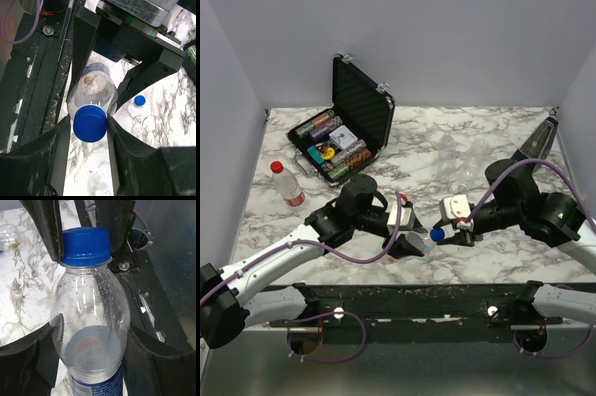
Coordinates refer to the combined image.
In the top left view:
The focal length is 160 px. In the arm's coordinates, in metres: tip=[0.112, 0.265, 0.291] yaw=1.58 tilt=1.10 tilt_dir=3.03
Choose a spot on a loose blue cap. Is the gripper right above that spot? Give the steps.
Loose blue cap: pixel (139, 100)
Going straight down, the gripper lands at: (88, 120)
Gap right in the image ≈ 0.200 m
Gap up in the image ≈ 0.080 m
Image right, in the arm's axes = (cos(yaw), sin(yaw)) = (cos(1.58), sin(1.58)) = (-0.009, 1.000)
Image up, in the arm's axes = (-sin(yaw), cos(yaw)) = (-1.000, -0.009)
Move = gap right × image right + gap up × image up = 0.200 × (-0.009, 1.000) + 0.080 × (-1.000, -0.009) = (-0.082, 0.199) m
New position = tip + move = (0.112, 0.265) + (-0.082, 0.199) = (0.030, 0.464) m
Length of the move = √((-0.082)² + 0.199²) = 0.215 m
Lined up (within 0.02 m)? 0.215 ≥ 0.02, so no
